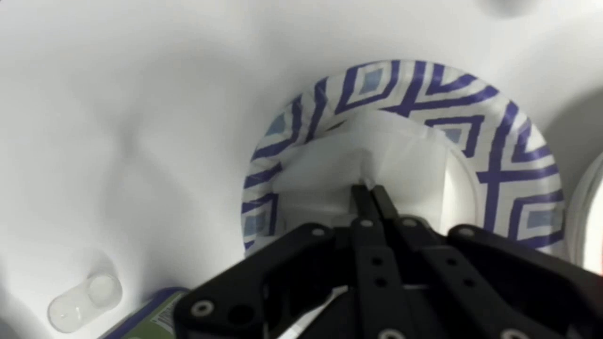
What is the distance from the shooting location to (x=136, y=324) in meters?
0.17

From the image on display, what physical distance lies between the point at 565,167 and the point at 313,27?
16.0 cm

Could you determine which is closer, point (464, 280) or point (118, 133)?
point (464, 280)

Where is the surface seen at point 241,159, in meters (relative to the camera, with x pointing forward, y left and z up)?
(0.209, 0.037, 0.007)

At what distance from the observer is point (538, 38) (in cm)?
18.6

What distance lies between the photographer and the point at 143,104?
0.697 ft

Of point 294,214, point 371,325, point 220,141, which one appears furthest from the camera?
point 220,141

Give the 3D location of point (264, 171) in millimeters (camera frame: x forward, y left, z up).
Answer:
(189, 21, 0)

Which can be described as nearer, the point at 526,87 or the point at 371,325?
the point at 371,325

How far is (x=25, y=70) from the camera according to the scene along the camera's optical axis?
0.714ft

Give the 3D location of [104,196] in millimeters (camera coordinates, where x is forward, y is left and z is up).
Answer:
(221, 127, -16)

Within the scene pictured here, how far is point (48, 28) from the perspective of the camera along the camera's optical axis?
0.21m

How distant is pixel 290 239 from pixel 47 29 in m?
0.21

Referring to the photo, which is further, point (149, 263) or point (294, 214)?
point (149, 263)

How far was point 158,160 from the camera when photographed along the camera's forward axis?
0.705 ft

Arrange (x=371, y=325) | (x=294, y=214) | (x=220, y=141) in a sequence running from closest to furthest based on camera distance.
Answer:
(x=371, y=325) < (x=294, y=214) < (x=220, y=141)

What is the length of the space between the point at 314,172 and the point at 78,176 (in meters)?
0.16

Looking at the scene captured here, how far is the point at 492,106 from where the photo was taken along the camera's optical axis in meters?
0.17

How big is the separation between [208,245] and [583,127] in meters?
0.22

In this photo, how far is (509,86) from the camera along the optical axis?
0.19 metres

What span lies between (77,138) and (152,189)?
58 millimetres

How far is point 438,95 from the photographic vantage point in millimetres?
179
